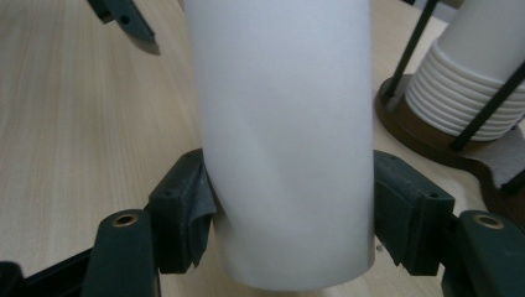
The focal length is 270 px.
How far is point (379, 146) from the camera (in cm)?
19.2
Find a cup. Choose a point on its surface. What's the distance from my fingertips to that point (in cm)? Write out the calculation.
Where the fingertips would meet: at (283, 164), depth: about 11.2 cm
Cup: at (285, 141), depth: about 6.1 cm
Forward = object depth - fingertip depth = 6.1 - 11.2 = -5.1 cm
Right of the fingertips: about -0.4 cm
Down from the fingertips: about -0.8 cm
Distance = sqrt(forward^2 + right^2 + down^2) = sqrt((-5.1)^2 + (-0.4)^2 + (-0.8)^2) = 5.2 cm
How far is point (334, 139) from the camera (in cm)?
6.2
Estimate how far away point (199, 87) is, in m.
0.07
